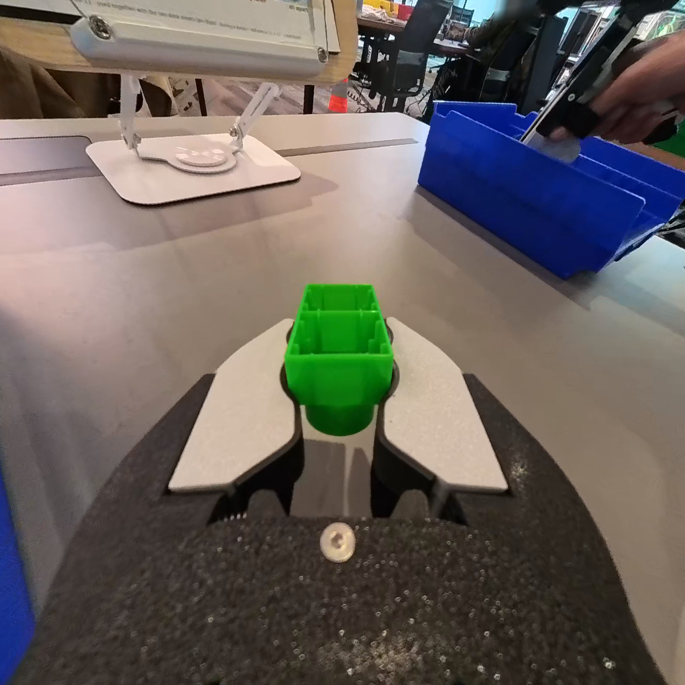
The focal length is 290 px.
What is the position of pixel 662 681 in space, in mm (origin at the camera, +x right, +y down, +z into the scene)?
(43, 46, 39)

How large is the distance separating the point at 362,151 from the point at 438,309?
394mm

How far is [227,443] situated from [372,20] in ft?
10.236

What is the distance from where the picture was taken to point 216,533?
0.050 meters

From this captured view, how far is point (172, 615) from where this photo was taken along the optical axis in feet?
0.135

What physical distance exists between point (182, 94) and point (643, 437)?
2550 millimetres

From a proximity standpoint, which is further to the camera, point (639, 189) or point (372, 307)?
point (639, 189)

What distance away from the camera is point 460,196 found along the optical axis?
413 millimetres

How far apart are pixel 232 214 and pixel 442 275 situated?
24.3 cm

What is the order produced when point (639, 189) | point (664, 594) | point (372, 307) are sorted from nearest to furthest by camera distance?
point (372, 307)
point (664, 594)
point (639, 189)

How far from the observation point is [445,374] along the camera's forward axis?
92mm

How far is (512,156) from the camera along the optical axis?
0.335 meters

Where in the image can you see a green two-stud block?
[338, 355]

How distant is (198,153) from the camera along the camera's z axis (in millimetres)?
375

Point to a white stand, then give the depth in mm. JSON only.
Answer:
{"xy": [192, 167], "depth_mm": 356}

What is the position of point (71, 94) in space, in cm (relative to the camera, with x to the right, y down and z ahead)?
(-100.3, -91.6, 106.2)

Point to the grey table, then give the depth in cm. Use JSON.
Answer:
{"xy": [185, 296], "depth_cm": 23.5}

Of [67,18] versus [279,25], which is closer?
[67,18]

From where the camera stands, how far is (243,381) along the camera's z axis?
0.090 meters

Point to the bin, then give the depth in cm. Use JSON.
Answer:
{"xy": [537, 200], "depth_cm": 33.4}

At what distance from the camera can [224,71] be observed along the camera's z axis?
255 millimetres
